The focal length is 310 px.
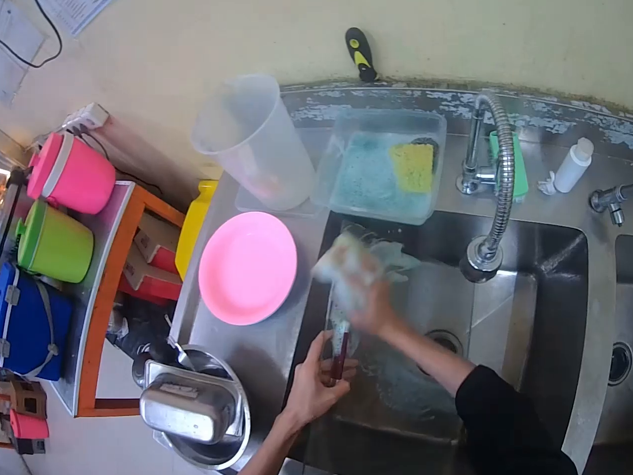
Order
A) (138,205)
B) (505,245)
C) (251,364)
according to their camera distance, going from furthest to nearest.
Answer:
(138,205) > (505,245) > (251,364)

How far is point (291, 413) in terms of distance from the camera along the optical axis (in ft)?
1.153

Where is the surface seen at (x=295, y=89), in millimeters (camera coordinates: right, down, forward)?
(-43, -266, 511)

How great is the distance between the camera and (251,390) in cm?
47.3

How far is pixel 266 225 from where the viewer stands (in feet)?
1.693

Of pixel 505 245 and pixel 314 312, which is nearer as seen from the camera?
pixel 314 312

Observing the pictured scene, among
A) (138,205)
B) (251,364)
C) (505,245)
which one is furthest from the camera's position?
(138,205)

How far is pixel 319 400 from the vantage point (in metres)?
0.364

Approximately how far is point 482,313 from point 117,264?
1072 mm

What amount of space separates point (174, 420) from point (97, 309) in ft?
2.063

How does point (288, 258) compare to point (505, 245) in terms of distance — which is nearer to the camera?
point (288, 258)

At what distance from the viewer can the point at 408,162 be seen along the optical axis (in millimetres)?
468

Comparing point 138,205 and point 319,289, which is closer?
point 319,289

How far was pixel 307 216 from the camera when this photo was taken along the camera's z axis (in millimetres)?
544

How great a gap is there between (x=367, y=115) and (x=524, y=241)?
0.549 meters

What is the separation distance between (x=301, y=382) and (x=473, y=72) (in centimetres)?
51.5

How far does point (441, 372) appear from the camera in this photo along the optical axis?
15.34 inches

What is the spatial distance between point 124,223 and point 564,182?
1.125 m

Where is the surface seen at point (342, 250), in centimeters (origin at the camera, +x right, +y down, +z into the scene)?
(3.6, 1.8, 42.7)

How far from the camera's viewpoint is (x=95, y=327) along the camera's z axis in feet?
2.471

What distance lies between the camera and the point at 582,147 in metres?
0.299

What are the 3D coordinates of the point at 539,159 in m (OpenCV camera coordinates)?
(0.398, -0.136, 0.431)

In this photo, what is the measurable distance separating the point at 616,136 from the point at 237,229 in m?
0.702
